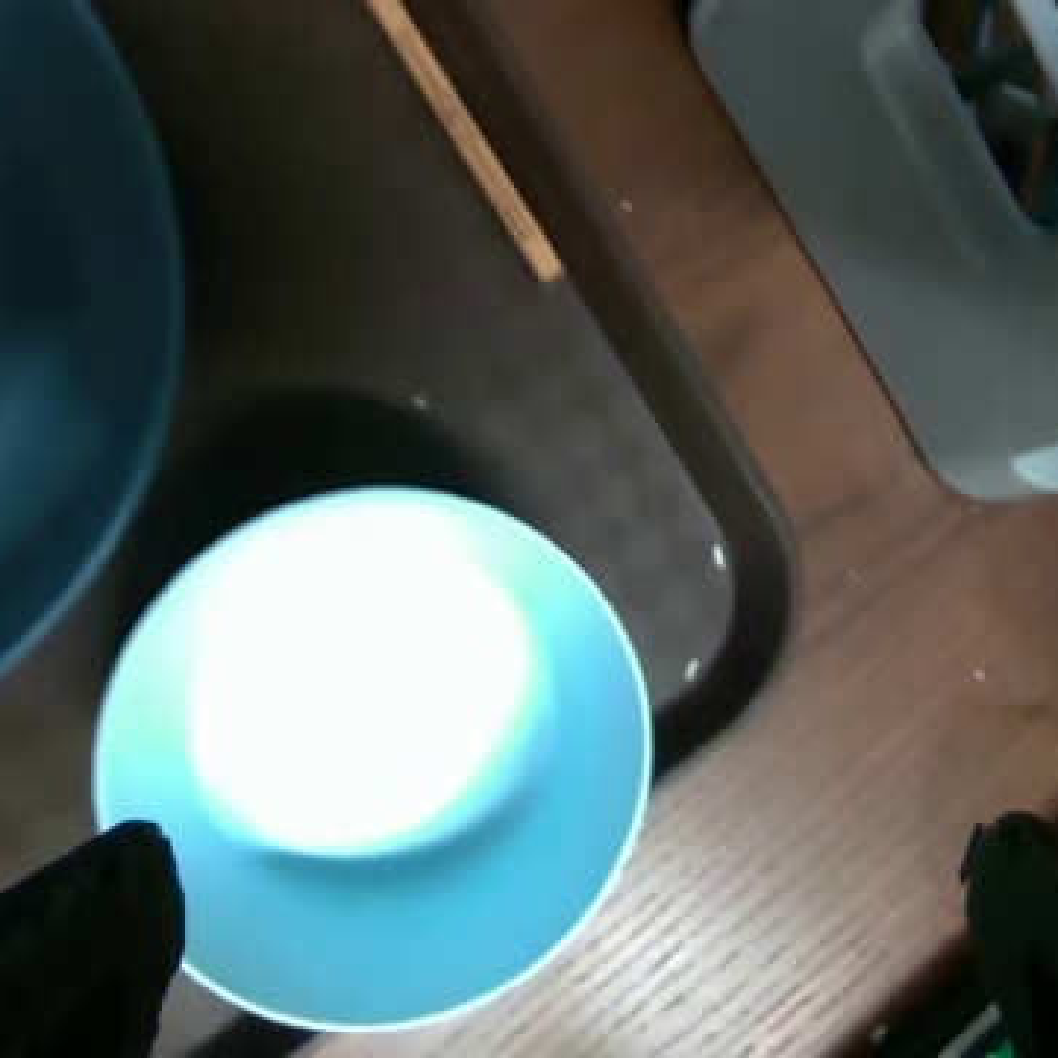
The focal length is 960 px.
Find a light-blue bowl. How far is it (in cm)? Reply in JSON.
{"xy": [342, 941], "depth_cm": 23.0}
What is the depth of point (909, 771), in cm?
29.6
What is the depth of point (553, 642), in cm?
24.4
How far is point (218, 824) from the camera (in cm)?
23.6
